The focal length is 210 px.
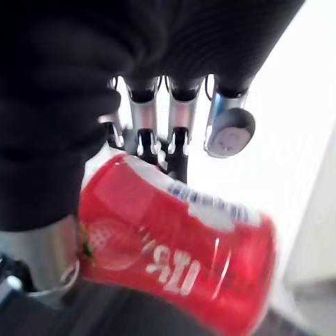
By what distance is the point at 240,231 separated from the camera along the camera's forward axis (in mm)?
96

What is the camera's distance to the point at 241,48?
0.246 ft

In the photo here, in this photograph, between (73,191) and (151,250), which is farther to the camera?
(151,250)

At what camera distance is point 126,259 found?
84 mm

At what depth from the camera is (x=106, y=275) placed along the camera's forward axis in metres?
0.08

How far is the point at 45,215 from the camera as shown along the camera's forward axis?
59 mm

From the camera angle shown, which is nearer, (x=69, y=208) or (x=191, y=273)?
(x=69, y=208)

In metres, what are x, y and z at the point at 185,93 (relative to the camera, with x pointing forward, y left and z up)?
(0.126, -0.009, 0.043)

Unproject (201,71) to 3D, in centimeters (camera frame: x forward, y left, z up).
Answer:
(8.4, -1.2, 3.6)

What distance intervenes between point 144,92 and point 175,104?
0.066 ft

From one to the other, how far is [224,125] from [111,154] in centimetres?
7.4

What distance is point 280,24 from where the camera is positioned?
0.07m

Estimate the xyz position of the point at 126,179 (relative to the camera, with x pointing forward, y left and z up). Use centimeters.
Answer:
(9.7, 2.0, -0.5)

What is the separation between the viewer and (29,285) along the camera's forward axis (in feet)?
0.22

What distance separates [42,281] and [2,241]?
2.0 centimetres

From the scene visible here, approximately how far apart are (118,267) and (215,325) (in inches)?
1.79

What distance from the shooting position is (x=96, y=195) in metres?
0.09

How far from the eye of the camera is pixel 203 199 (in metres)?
0.10

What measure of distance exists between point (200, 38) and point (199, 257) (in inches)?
3.17

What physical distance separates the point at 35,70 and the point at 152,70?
50 mm
